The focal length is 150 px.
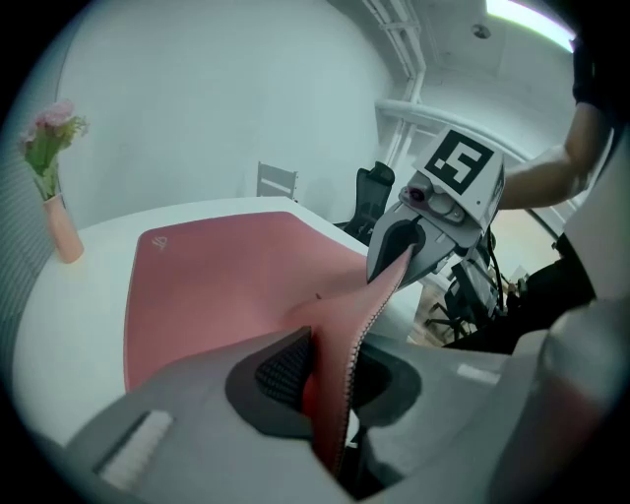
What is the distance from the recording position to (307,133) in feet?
3.860

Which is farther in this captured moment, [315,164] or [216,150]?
[315,164]

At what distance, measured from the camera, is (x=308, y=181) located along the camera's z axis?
1.528 m

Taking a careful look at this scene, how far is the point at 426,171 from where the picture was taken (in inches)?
4.65

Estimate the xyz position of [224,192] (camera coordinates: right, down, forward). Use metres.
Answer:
(-0.712, -0.462, 1.017)

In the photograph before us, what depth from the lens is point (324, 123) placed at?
1.211 metres

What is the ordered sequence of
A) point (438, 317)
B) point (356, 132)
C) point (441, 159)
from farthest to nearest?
1. point (356, 132)
2. point (438, 317)
3. point (441, 159)

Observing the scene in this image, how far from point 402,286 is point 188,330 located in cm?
24.3

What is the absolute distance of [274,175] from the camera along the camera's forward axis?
861mm

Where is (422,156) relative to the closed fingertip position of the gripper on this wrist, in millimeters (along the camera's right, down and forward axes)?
(105, -154, 10)

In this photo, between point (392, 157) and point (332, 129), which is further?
point (392, 157)

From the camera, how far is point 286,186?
83.4cm

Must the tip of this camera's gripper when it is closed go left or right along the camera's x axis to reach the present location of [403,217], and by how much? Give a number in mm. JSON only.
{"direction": "right", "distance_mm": 97}

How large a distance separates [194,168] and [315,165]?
1136mm

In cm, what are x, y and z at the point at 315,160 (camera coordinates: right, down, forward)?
(0.1, -95.4, 142.5)

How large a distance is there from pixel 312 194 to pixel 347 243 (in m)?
1.435

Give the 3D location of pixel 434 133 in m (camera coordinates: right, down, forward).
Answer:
(1.717, -1.701, 1.443)

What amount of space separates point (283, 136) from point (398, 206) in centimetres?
133.6

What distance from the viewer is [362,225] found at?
1.120 m

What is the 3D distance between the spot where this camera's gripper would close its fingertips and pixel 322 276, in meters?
0.138

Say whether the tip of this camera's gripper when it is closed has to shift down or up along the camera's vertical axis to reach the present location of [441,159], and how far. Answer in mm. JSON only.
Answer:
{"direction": "up", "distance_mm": 142}

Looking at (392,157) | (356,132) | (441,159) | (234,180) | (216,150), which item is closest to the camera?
(441,159)

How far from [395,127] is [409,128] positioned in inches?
8.52

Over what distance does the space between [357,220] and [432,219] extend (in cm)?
108.5

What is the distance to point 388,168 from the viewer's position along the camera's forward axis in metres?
1.168

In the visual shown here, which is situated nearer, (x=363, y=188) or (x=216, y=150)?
(x=216, y=150)

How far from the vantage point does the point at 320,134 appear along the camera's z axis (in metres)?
1.263
